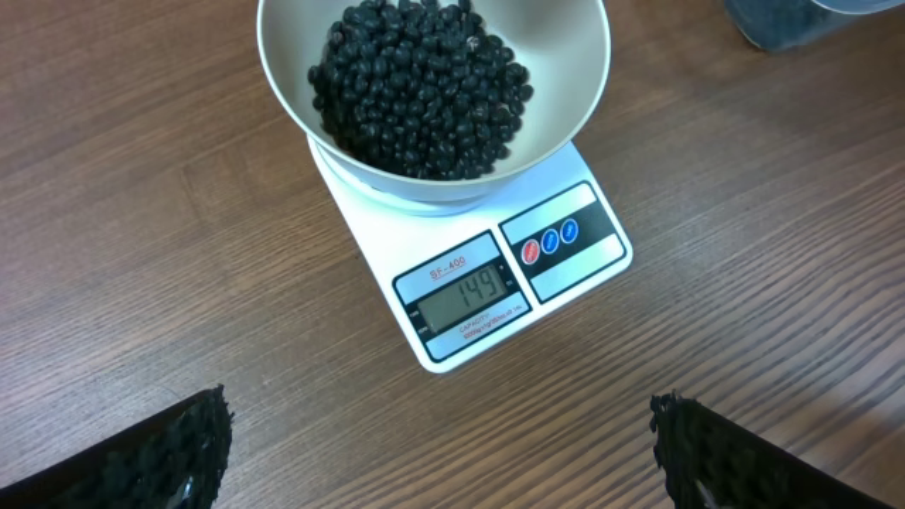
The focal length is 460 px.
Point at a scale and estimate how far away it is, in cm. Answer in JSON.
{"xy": [482, 262], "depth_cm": 27.6}
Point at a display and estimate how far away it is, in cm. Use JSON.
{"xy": [478, 289], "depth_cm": 27.3}
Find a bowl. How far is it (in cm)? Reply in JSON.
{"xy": [555, 30], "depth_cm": 26.2}
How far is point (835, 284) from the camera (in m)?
0.319
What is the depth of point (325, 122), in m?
0.255
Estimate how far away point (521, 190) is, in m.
0.286
